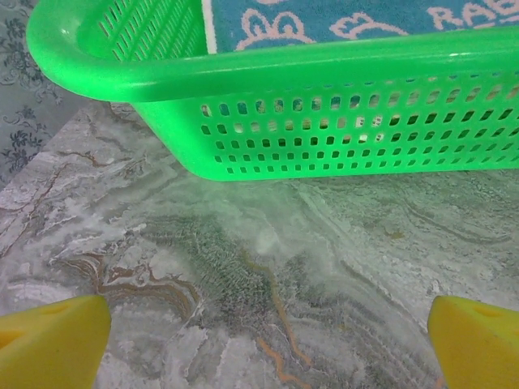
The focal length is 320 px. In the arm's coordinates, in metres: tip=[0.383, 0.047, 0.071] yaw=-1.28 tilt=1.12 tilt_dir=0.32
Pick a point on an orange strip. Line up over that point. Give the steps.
Orange strip: at (281, 374)
Spot straight below the gripper: (277, 356)
Error right in the image ~ 0.001 m
Error up in the image ~ -0.007 m
Image right, in the arm's axes = (cos(yaw), sin(yaw)) = (cos(-1.28), sin(-1.28)) = (0.287, -0.958)
Image up, in the arm's axes = (-sin(yaw), cos(yaw)) = (0.958, 0.287)
Move = error right * image right + error up * image up = 0.001 * (0.287, -0.958) + (-0.007) * (0.958, 0.287) = (-0.006, -0.003) m
Goal = tip + move = (0.383, 0.047) + (-0.006, -0.003) = (0.377, 0.044) m
Distance to move = sqrt((-0.006)**2 + (-0.003)**2) = 0.007 m
Lined up to begin with (within 0.02 m)? 0.007 < 0.02, so yes
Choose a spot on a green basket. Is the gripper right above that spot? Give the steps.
Green basket: at (417, 103)
Spot straight below the gripper: (277, 356)
Error right in the image ~ 0.060 m
Error up in the image ~ 0.075 m
Image right, in the arm's axes = (cos(yaw), sin(yaw)) = (cos(-1.28), sin(-1.28)) = (0.287, -0.958)
Image up, in the arm's axes = (-sin(yaw), cos(yaw)) = (0.958, 0.287)
Move = error right * image right + error up * image up = 0.060 * (0.287, -0.958) + 0.075 * (0.958, 0.287) = (0.089, -0.036) m
Goal = tip + move = (0.383, 0.047) + (0.089, -0.036) = (0.472, 0.011) m
Distance to move = sqrt(0.089**2 + (-0.036)**2) = 0.096 m
Lined up (within 0.02 m)? 0.096 >= 0.02, so no
